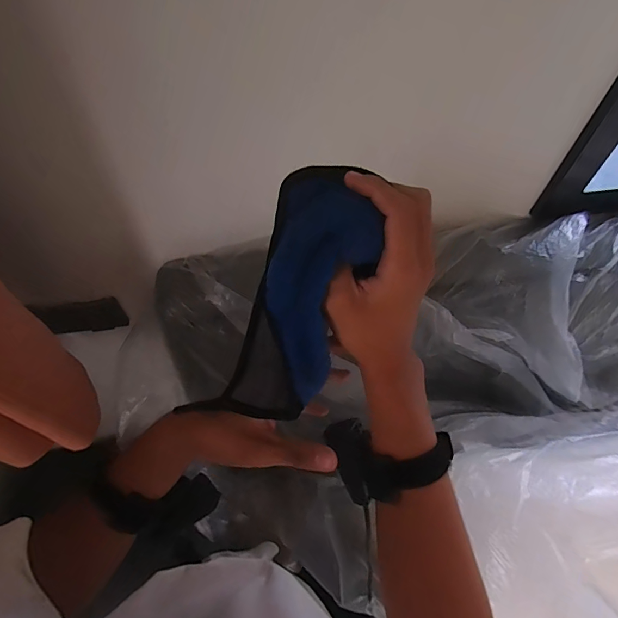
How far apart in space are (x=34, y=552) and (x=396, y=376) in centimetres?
34.0

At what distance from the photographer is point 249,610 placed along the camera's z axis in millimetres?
390

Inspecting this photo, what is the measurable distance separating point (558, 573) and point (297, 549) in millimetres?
338

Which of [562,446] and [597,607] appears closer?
[597,607]

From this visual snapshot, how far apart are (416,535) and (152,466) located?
0.22m

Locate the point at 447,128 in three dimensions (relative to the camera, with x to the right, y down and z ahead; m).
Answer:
(0.223, -0.290, 0.666)

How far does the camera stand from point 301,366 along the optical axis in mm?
303

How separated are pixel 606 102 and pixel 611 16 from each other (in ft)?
0.30

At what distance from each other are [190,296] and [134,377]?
8.15 inches

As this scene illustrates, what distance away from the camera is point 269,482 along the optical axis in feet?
2.15

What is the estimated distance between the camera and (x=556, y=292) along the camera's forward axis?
1.873ft

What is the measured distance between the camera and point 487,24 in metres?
0.58

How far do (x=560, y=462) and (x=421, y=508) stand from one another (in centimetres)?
39.5

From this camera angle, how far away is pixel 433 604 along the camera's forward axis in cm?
29.8

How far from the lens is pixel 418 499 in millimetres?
329

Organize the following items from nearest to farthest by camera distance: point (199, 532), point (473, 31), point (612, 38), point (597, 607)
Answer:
point (612, 38), point (597, 607), point (473, 31), point (199, 532)

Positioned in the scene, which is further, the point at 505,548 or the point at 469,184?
the point at 469,184

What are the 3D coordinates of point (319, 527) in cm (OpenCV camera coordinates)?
(1.5, 30.9, 58.6)

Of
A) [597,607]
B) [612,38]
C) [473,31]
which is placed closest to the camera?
[612,38]

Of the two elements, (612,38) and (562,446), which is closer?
(612,38)

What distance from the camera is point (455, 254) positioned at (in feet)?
2.00

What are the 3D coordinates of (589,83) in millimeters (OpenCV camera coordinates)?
(345, -277, 509)

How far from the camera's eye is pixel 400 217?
0.839ft
